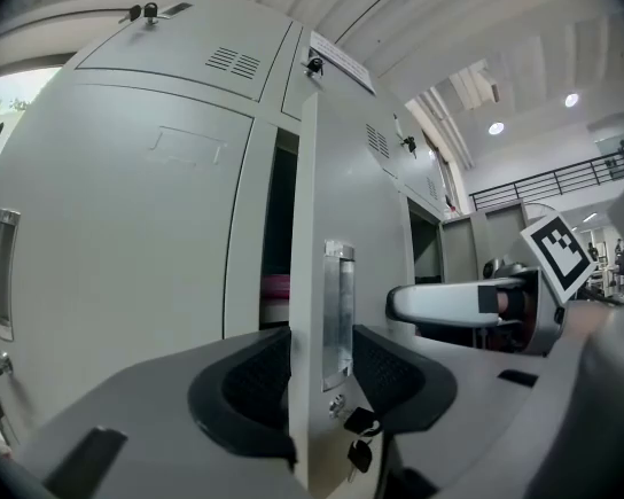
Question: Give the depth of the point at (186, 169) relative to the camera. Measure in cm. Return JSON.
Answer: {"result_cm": 12.2}

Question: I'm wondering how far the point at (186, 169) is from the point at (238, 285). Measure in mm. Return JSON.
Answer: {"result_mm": 109}

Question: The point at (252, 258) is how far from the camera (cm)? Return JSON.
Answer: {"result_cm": 14.8}

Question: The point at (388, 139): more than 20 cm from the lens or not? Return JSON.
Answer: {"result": true}

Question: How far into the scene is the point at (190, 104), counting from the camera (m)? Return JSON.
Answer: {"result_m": 0.123}

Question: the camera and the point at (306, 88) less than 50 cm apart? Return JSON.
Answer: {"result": true}

